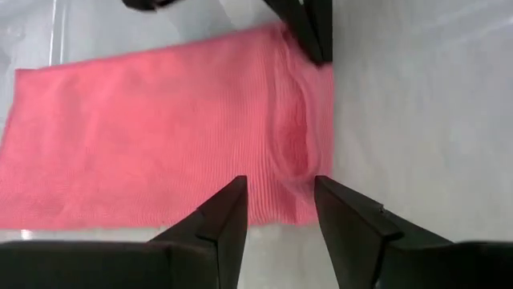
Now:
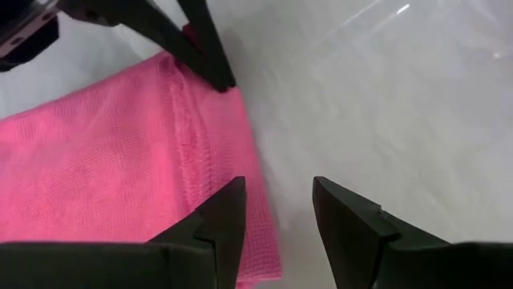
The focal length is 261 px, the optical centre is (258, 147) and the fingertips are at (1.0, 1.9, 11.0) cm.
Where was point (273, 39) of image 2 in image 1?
[372, 24]
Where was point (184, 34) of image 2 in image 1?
[307, 10]
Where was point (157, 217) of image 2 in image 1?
[244, 152]
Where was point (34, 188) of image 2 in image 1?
[155, 110]
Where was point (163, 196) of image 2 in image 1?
[251, 139]
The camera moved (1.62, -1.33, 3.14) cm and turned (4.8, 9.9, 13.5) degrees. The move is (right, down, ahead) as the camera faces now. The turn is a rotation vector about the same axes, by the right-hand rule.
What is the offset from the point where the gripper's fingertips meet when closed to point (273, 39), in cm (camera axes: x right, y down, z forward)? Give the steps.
In image 1: (372, 24)
Lens distortion: small
Corrected for the turn = (372, 24) rotated by (-4.8, -9.9, -13.5) degrees = (293, 39)
Disparity in x = 293 - 273 = 20 px
Pixels from centre = 293 - 258 = 35 px
Depth = (focal length × move right - pixels from centre × move ahead) / disparity = (261 × 1.62 - 35 × 3.14) / 20 = (422.82 - 109.9) / 20 = 312.92 / 20 = 15.6 cm
Right of the camera = (x - centre x) × depth / focal length = (273 - 258) × 15.6 / 261 = 0.9 cm
Down from the camera = (y - centre y) × depth / focal length = (39 - 147) × 15.6 / 261 = -6.5 cm
Offset = (right, down, depth) - fingertips = (0.9, -6.5, 15.6) - (1.0, 1.9, 11.0) = (-0.1, -8.4, 4.6) cm
Would the fingertips close on that exact spot? no
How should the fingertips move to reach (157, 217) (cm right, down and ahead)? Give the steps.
In image 1: (244, 152)
Lens distortion: small
Corrected for the turn = (244, 152) rotated by (-4.8, -9.9, -13.5) degrees = (202, 183)
Disparity in x = 202 - 157 = 45 px
Pixels from centre = 202 - 258 = -56 px
Depth = (focal length × move right - pixels from centre × move ahead) / disparity = (261 × 1.62 - (-56) × 3.14) / 45 = (422.82 - (-175.84)) / 45 = 598.66 / 45 = 13.3 cm
Right of the camera = (x - centre x) × depth / focal length = (157 - 258) × 13.3 / 261 = -5.1 cm
Down from the camera = (y - centre y) × depth / focal length = (217 - 147) × 13.3 / 261 = 3.6 cm
Offset = (right, down, depth) - fingertips = (-5.1, 3.6, 13.3) - (1.0, 1.9, 11.0) = (-6.1, 1.7, 2.3) cm
Would the fingertips close on that exact spot? no
